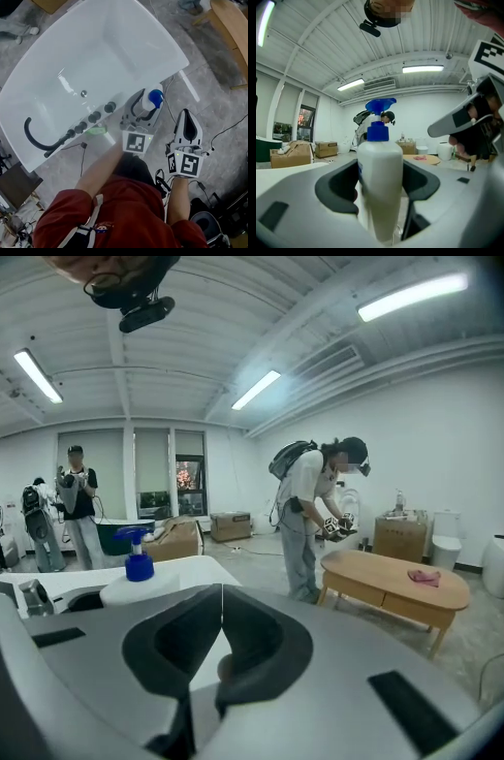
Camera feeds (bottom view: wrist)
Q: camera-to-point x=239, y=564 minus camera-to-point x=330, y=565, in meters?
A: 1.02 meters
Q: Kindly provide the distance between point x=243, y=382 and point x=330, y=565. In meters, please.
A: 2.85 meters
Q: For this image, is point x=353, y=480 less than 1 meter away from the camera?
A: no
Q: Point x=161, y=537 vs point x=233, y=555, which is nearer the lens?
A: point x=161, y=537
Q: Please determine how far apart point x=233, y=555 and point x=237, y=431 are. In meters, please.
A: 3.16 meters
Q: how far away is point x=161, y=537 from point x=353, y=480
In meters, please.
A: 2.91 meters
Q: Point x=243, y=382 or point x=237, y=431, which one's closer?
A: point x=243, y=382
